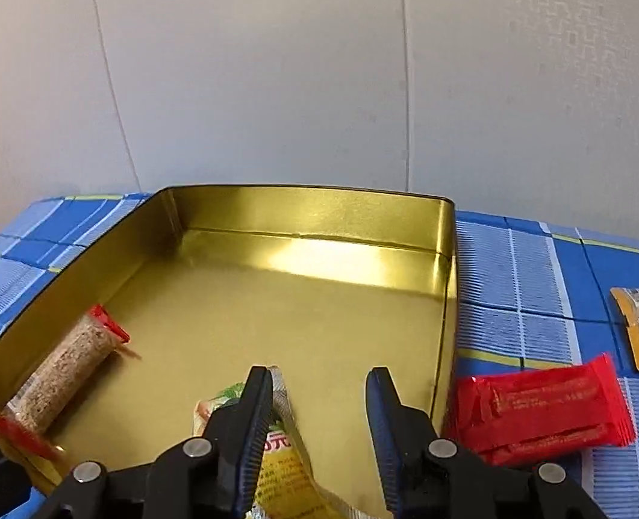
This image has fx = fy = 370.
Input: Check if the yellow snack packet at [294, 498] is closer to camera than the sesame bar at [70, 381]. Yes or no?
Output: Yes.
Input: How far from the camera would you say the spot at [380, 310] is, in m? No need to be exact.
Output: That's 0.25 m.
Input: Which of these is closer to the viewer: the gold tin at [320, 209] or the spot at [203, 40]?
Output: Should be the gold tin at [320, 209].
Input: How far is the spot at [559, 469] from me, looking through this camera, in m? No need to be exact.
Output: Close to 0.06 m.
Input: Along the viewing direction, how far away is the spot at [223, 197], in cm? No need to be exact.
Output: That's 33 cm.
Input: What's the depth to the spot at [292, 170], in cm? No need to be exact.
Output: The spot at [292, 170] sits about 42 cm away.
